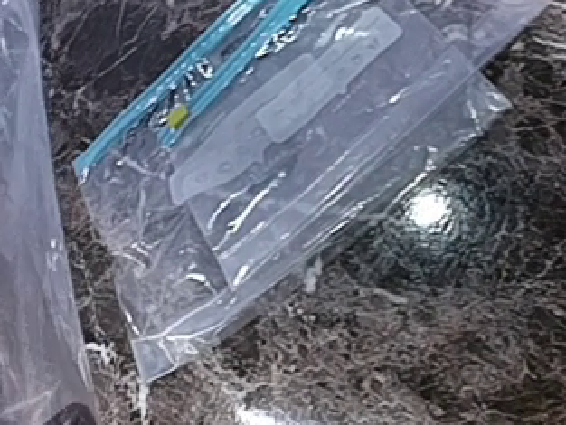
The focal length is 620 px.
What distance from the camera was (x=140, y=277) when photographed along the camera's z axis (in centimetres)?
34.2

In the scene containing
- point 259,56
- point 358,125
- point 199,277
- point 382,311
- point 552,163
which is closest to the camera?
point 552,163

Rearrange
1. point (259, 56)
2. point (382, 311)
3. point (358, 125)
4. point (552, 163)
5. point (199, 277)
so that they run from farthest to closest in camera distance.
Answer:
point (259, 56) > point (199, 277) > point (358, 125) > point (382, 311) > point (552, 163)

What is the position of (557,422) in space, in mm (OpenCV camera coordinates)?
(102, 83, 212)

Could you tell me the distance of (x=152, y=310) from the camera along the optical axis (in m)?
0.330

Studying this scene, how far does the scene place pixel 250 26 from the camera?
36.0cm

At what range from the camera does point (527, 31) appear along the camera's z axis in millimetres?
262

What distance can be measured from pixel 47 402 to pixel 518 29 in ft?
1.164

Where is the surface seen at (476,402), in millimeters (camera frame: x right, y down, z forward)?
(75, 78, 233)

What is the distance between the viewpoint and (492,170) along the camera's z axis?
255 mm

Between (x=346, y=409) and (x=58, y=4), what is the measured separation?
1.450 feet

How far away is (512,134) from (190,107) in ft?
0.630

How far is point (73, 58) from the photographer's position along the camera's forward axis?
1.550ft

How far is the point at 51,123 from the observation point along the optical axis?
462 mm

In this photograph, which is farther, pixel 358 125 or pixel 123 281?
pixel 123 281

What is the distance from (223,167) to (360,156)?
0.274ft

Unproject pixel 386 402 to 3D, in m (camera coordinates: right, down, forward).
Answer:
(0.042, 0.082, 0.254)

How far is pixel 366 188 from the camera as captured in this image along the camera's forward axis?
11.20 inches

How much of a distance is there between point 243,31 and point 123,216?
13.2cm

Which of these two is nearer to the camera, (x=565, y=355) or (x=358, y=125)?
(x=565, y=355)

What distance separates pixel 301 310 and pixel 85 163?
7.61 inches

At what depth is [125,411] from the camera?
0.335 m

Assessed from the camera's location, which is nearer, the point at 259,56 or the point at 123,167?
the point at 259,56
